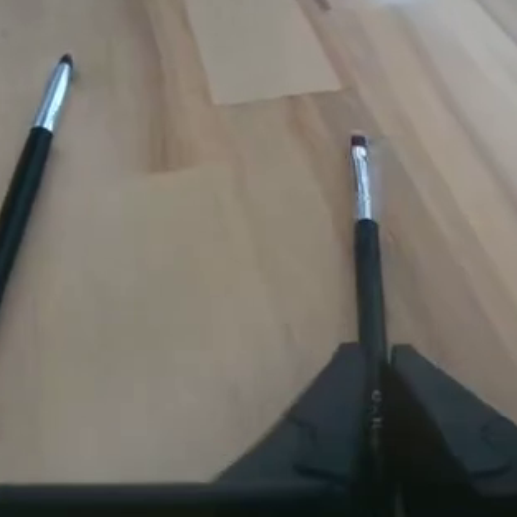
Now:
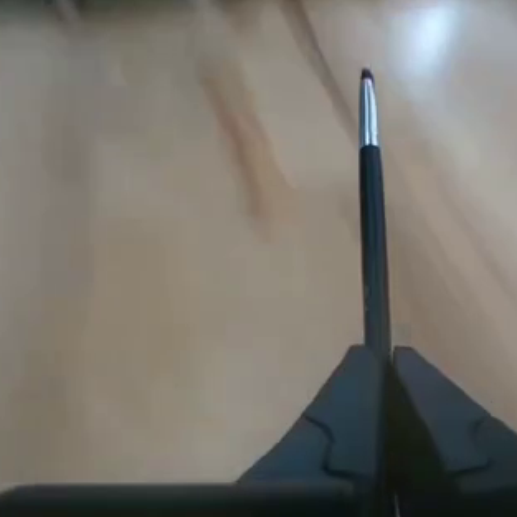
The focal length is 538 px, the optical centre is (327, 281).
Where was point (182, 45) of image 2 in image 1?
out of view
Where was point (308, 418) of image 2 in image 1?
on the gripper
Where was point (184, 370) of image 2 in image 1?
out of view
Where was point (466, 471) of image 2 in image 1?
on the gripper
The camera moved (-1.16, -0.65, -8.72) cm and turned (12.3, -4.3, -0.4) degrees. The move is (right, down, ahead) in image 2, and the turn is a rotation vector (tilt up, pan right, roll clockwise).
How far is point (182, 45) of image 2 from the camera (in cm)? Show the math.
In image 1: out of view, so can't triangulate
Depth by eye ≈ 32.2 cm
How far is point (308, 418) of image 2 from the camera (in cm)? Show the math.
In image 1: it moves with the camera, so can't triangulate
Depth by eye ≈ 7.4 cm
